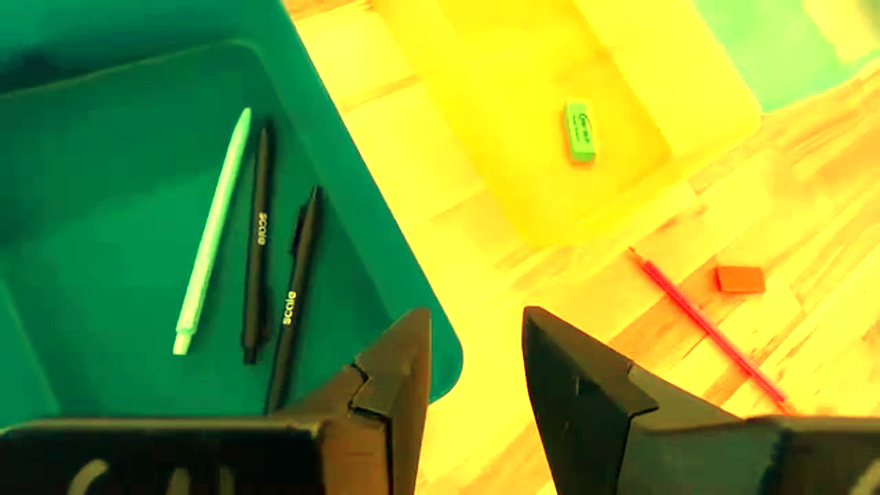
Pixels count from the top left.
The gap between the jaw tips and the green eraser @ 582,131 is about 0.268 m.
